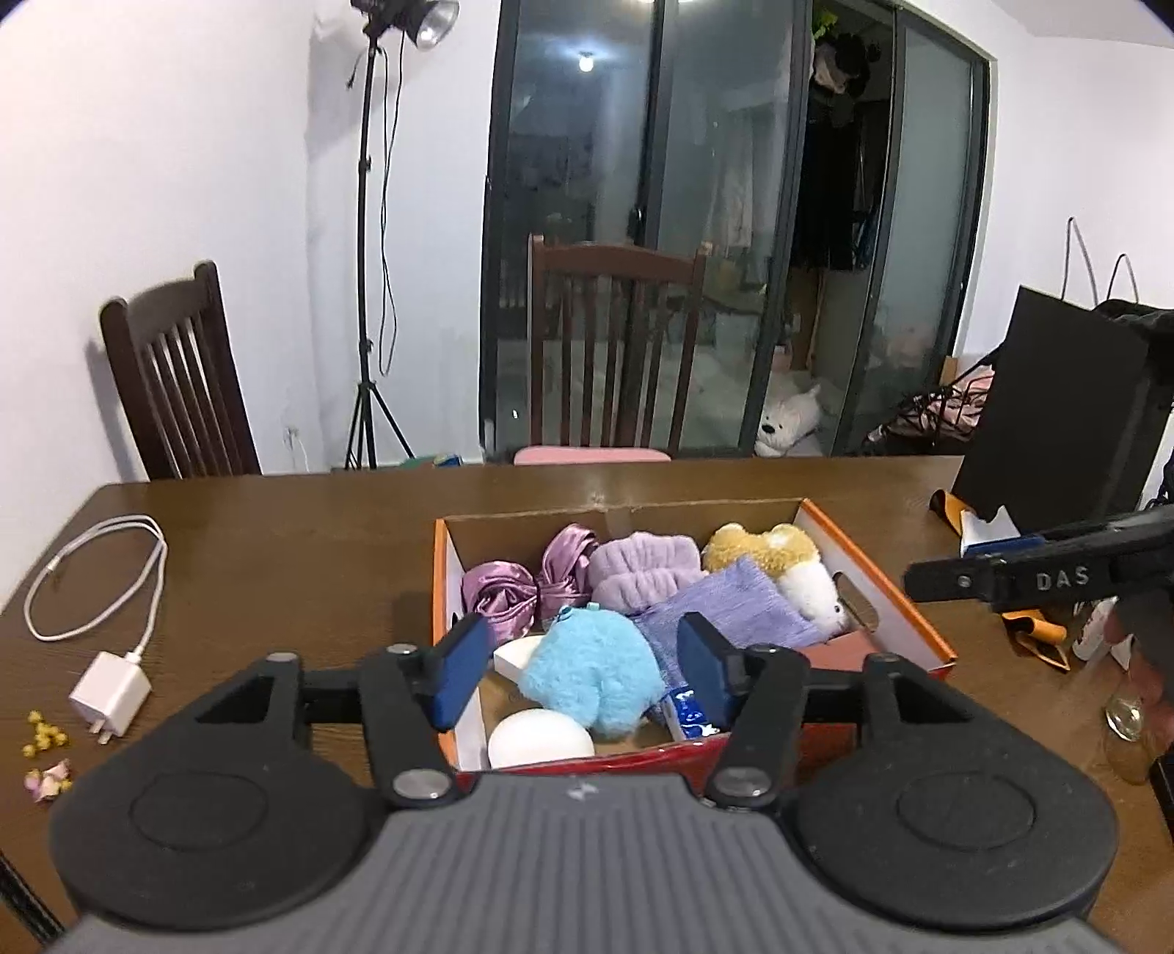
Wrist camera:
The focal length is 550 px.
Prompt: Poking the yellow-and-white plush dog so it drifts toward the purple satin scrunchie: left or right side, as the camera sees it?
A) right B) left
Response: A

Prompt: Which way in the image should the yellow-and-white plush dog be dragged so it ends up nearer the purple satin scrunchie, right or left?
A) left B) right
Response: A

